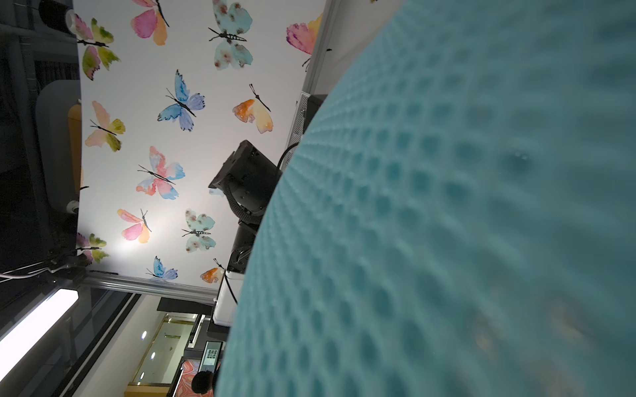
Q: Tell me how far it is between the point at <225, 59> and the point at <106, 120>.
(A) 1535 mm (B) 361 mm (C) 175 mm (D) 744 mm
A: (B)
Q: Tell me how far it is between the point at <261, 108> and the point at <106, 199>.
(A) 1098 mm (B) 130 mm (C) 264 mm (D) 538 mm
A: (D)
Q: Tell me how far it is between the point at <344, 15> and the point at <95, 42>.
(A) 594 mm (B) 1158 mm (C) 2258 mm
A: (A)
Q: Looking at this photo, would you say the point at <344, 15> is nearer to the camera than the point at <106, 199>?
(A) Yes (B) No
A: (A)
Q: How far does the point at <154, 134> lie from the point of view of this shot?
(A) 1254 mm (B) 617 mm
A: (B)
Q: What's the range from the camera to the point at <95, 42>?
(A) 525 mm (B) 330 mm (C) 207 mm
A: (A)
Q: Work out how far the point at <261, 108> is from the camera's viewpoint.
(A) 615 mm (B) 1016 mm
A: (A)
